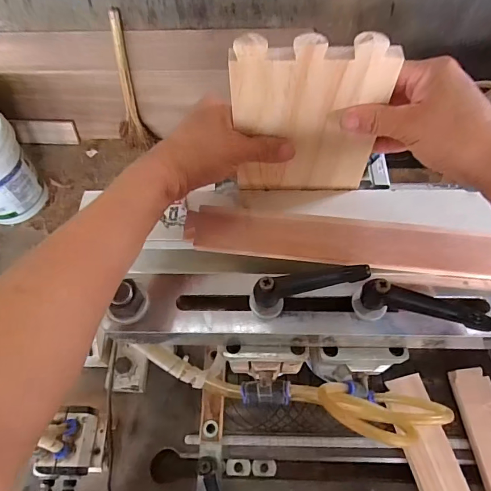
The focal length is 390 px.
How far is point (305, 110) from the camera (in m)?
0.32
